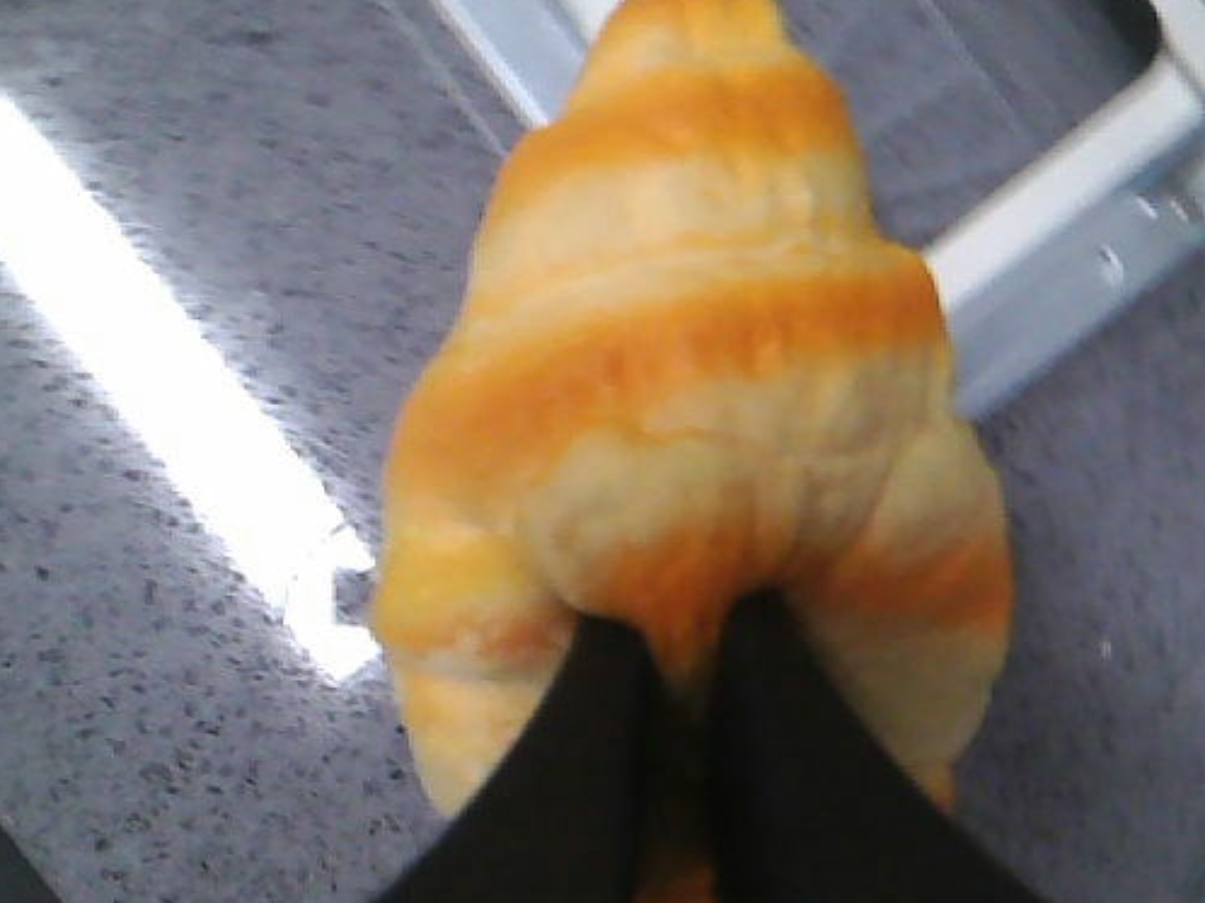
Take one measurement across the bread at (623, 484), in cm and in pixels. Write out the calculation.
Physical size ≈ 6.2 cm
Edge pixels: (382, 563), (949, 379)
Apparent size = √((949 − 382)² + (563 − 379)²) = 596 px
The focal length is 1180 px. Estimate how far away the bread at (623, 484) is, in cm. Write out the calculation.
Distance from the camera = focal length × physical size ÷ apparent size = 1180 × 6.2 ÷ 596 = 12.3 cm
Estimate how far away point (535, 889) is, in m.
0.068
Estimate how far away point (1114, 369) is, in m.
0.300
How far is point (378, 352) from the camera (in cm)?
27.0
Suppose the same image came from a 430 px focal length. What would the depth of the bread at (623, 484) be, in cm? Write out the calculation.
Distance from the camera = focal length × physical size ÷ apparent size = 430 × 6.2 ÷ 596 = 4.5 cm
